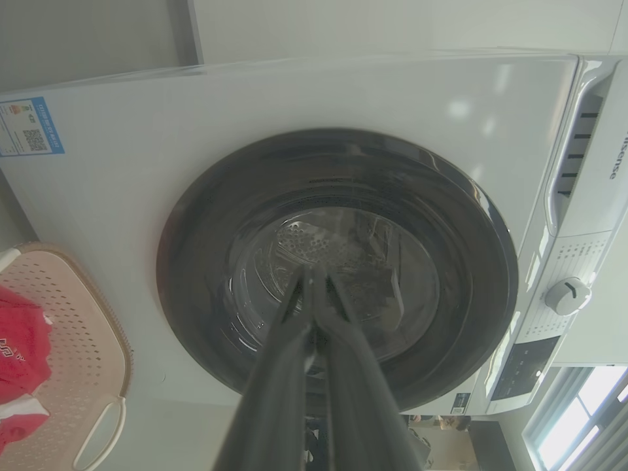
<question>Find the distance between the control panel seen at (x=613, y=164) and the camera. (in centimeters) Roughly is fine. Number only.</question>
<answer>36</answer>
<question>So how far is point (x=426, y=237) from the control panel seen at (x=613, y=164)? (in centimeters) Roughly is fine. Number only.</question>
<answer>23</answer>
<question>Point (x=460, y=364): less than 60 centimeters from camera?</question>
<answer>yes</answer>
<question>Which is at less depth: point (x=426, y=237) or point (x=127, y=228)?</question>
<answer>point (x=426, y=237)</answer>
<question>Please tell me whether point (x=369, y=139) or point (x=178, y=434) is farther from the camera.</question>
<answer>point (x=178, y=434)</answer>
<question>Estimate the distance from the camera to point (x=530, y=72). (in centimeters) Roughly is fine. Number only.</question>
<answer>32</answer>
<question>Distance, point (x=127, y=228) to point (x=178, y=434)? (in centimeters) Roughly is fine. Number only.</question>
<answer>81</answer>
